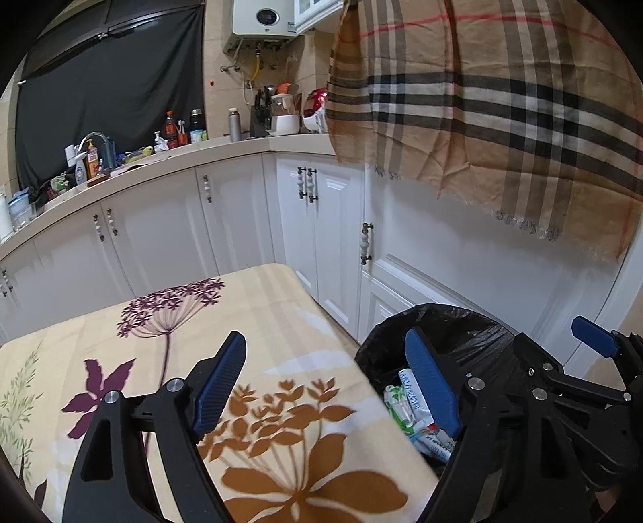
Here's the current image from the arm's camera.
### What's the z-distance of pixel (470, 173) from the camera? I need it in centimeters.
It's 29.7 cm away.

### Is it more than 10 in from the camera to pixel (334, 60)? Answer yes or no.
Yes.

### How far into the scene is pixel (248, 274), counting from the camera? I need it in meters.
0.335 m.

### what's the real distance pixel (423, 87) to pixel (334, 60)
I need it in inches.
Close to 8.5 in.

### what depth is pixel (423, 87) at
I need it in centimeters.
Pixel (423, 87) sits about 29.4 cm away.

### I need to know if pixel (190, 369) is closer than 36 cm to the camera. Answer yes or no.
Yes.

